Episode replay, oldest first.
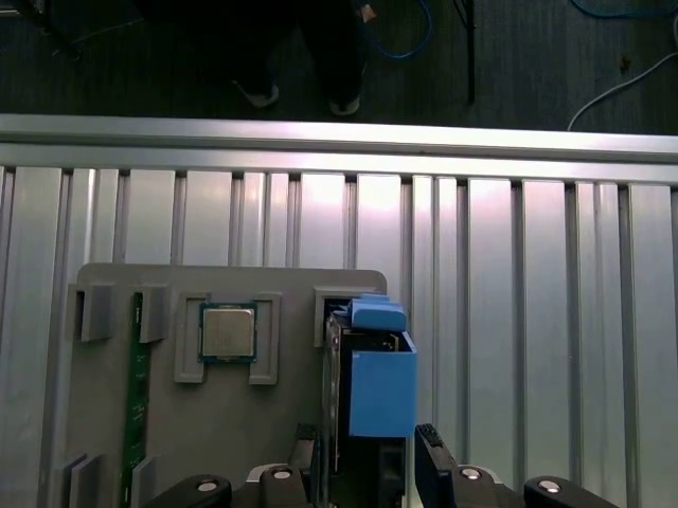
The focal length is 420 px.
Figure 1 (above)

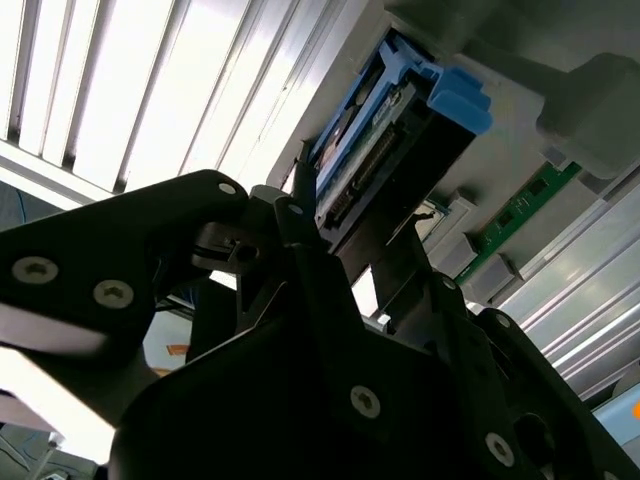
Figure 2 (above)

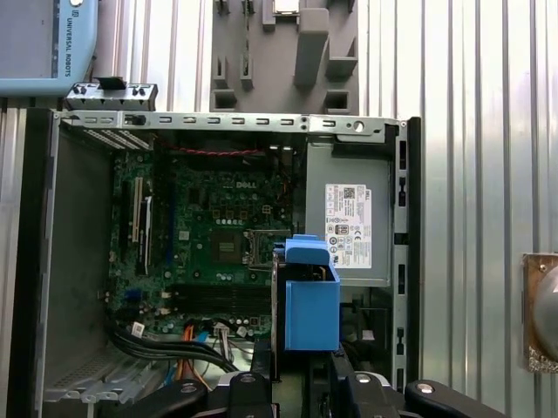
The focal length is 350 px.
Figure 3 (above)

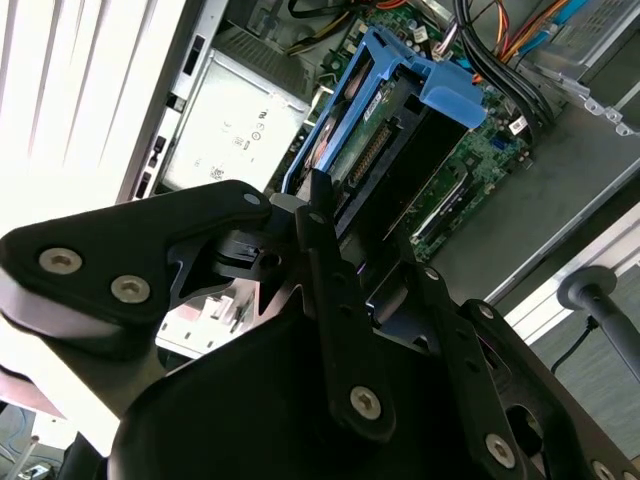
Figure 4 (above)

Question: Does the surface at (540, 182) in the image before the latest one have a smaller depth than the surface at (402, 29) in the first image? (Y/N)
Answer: Y

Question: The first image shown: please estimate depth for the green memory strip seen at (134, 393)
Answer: 253 mm

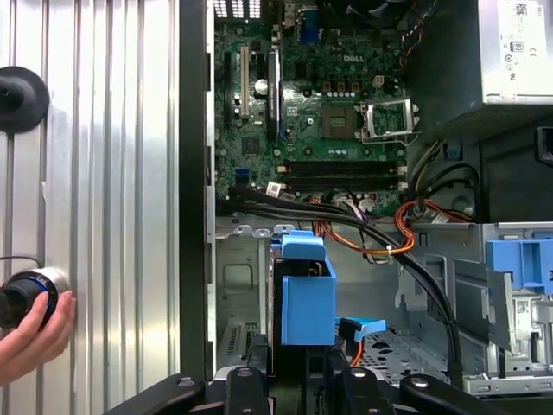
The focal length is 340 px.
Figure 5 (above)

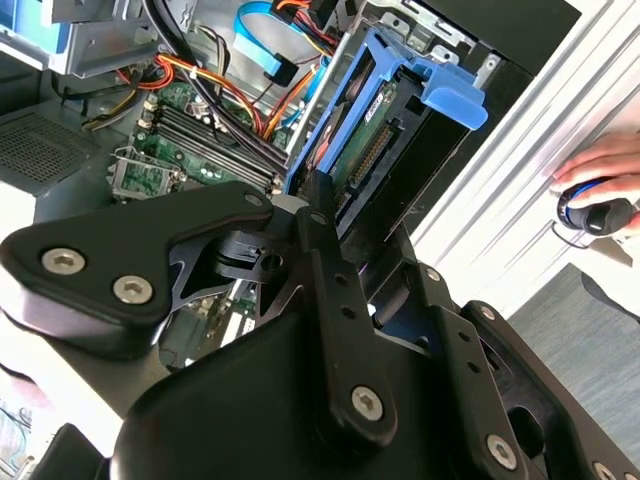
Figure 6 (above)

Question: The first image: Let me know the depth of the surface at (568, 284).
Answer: 298 mm

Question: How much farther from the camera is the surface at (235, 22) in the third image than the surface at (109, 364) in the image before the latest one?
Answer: 64 mm

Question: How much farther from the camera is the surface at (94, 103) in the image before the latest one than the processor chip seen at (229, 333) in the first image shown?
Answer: 167 mm

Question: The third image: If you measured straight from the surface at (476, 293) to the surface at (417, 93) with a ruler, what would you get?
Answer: 292 mm

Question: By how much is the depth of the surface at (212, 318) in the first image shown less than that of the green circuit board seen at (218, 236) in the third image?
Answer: 193 mm

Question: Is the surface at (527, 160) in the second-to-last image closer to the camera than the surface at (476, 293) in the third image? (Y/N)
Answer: Y

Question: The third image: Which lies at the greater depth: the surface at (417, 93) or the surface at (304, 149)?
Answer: the surface at (417, 93)

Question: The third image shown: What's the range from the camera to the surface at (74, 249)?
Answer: 380 mm

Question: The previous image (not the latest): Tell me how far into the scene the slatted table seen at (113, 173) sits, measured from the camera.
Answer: 429 mm

